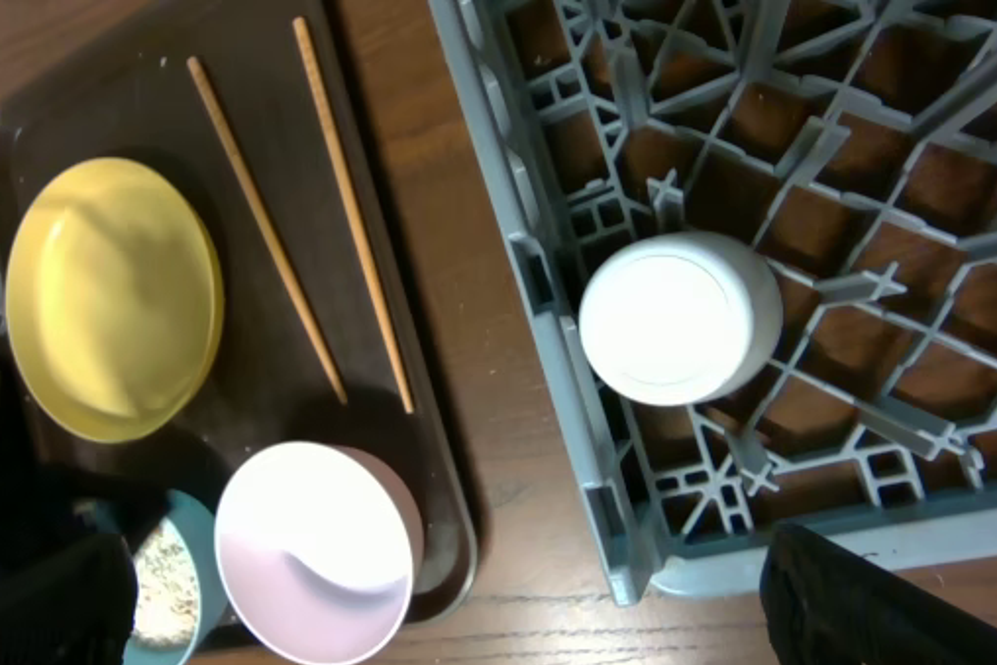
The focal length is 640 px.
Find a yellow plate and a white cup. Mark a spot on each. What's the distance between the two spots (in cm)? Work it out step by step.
Yellow plate: at (112, 277), depth ≈ 43.2 cm
White cup: at (680, 324), depth ≈ 21.0 cm
Difference across the image ≈ 30.3 cm
Depth difference = 43.2 - 21.0 = 22.2 cm
Total distance = √(difference across the image² + depth difference²) = √(30.3² + 22.2²) = 37.6 cm
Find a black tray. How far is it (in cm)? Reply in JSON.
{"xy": [112, 104], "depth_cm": 42.8}
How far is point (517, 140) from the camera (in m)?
0.250
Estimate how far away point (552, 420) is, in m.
0.333
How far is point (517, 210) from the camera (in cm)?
23.4
